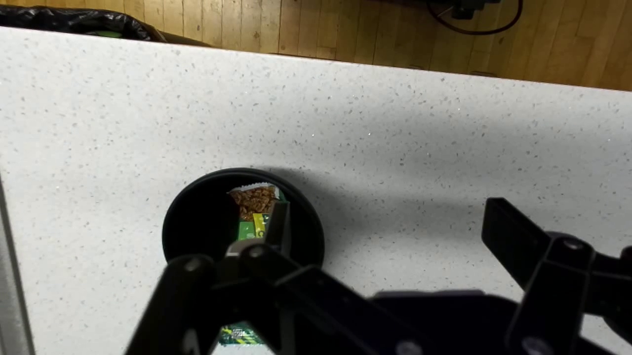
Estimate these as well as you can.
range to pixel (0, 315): 37.0 cm
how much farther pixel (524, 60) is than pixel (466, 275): 64.4 cm
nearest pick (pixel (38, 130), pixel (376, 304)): pixel (376, 304)
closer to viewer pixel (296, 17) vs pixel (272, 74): pixel (272, 74)
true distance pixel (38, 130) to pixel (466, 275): 40.4 cm
